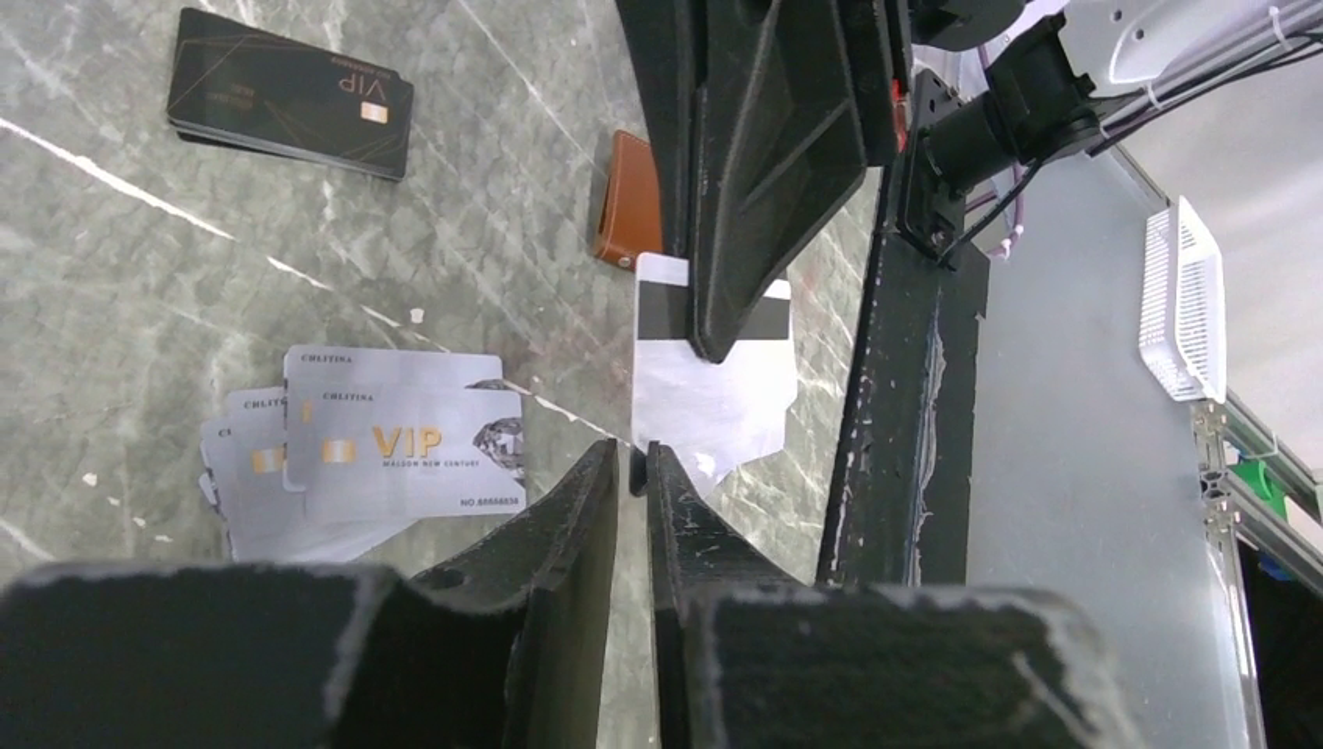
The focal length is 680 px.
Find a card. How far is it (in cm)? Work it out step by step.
Pixel: (420, 448)
Endpoints: (319, 452), (521, 447)
Size in pixels = √((521 − 319)² + (452 − 447)²) = 202 px
Actual size ≈ 8.0 cm
Depth = focal length × actual size / size in pixels = 680 × 8.0 / 202 = 26.9 cm
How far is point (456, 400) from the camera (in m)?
0.287
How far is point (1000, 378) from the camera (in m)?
0.546
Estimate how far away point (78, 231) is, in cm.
24.0
